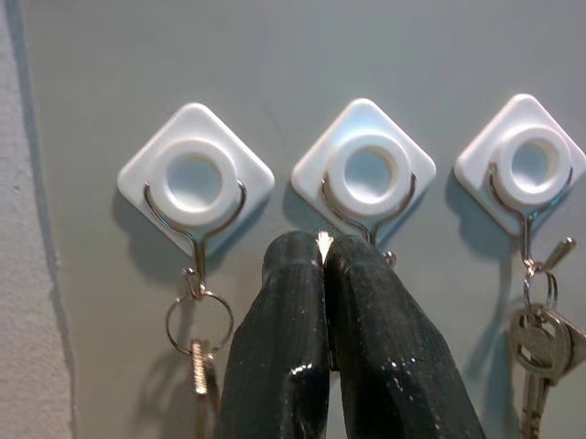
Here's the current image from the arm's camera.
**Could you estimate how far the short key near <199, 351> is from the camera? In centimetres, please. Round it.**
12 centimetres

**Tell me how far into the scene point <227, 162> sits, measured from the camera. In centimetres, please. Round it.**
12 centimetres

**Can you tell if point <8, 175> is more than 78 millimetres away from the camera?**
yes

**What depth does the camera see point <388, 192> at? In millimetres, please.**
126 millimetres

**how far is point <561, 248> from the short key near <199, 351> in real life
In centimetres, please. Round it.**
12 centimetres

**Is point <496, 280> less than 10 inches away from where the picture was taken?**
yes

